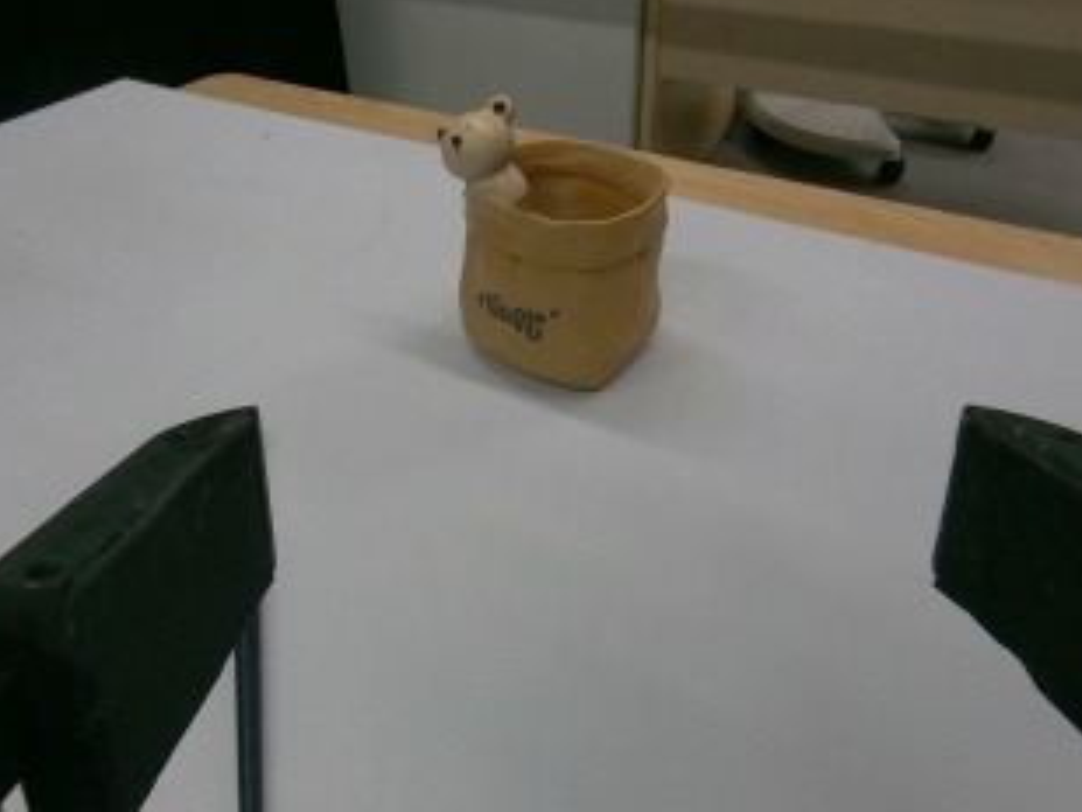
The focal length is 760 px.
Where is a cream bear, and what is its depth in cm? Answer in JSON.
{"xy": [477, 138], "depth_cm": 26.6}
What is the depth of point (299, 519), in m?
0.262
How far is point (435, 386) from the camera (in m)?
0.314
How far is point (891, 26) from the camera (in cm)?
125.8
